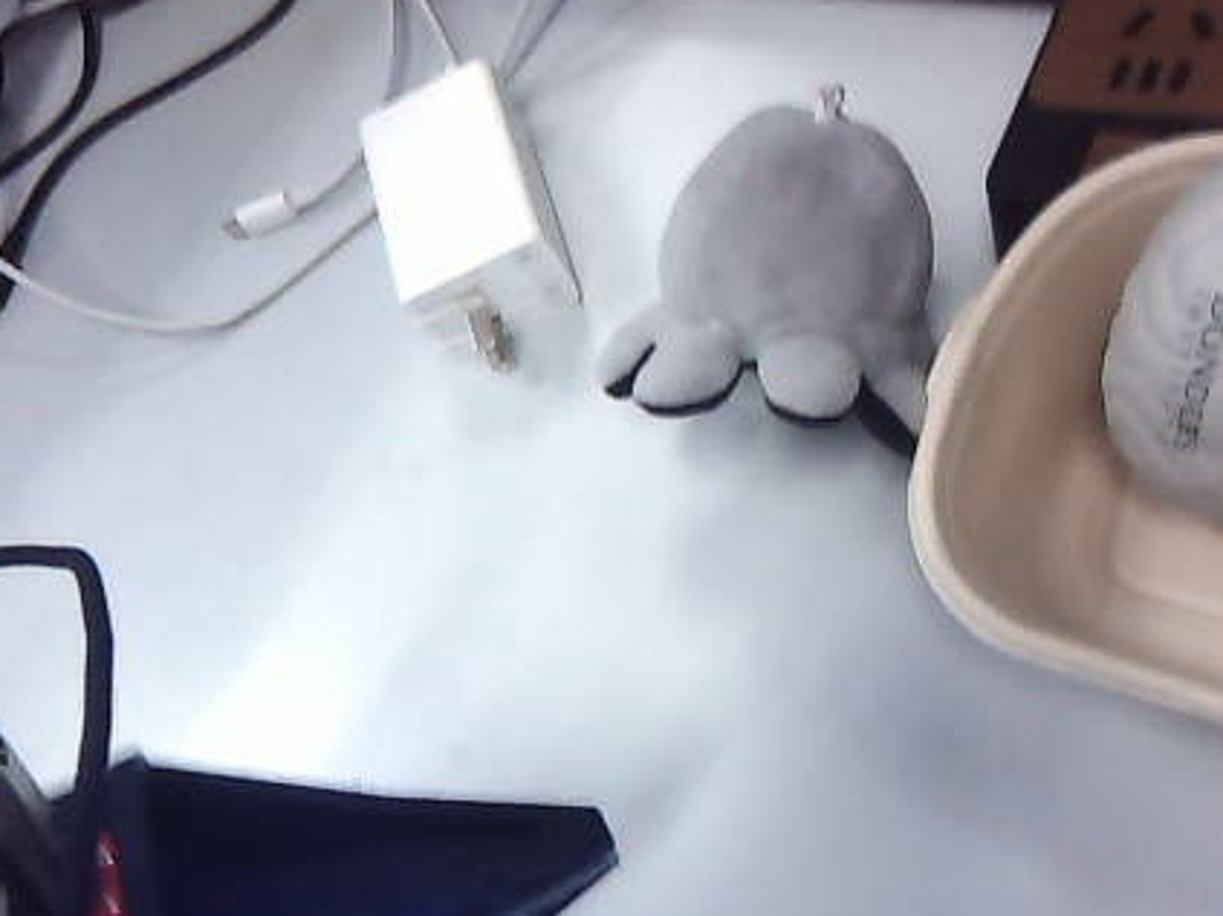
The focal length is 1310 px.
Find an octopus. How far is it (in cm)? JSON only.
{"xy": [776, 273], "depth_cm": 27.3}
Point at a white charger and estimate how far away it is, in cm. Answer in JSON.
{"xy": [466, 206], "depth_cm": 35.4}
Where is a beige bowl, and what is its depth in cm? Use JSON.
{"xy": [1024, 582], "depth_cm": 28.4}
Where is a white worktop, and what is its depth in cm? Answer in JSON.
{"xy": [848, 830], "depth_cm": 29.6}
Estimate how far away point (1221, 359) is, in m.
0.24
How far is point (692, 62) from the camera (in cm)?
38.3
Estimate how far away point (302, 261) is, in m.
0.41
